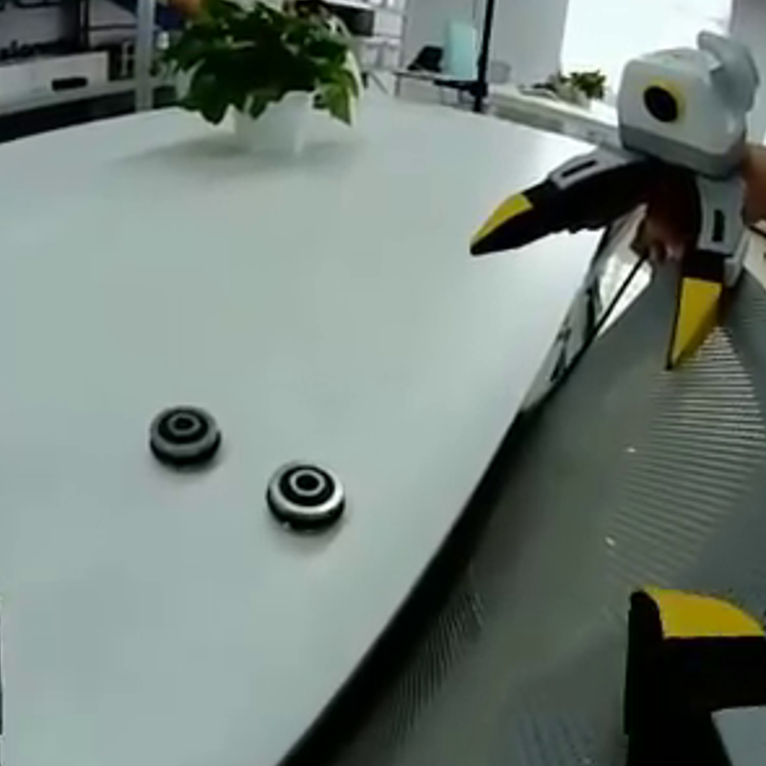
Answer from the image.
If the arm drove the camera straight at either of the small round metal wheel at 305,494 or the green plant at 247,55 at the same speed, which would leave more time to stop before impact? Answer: the green plant
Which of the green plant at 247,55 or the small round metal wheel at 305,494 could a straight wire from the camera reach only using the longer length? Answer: the green plant
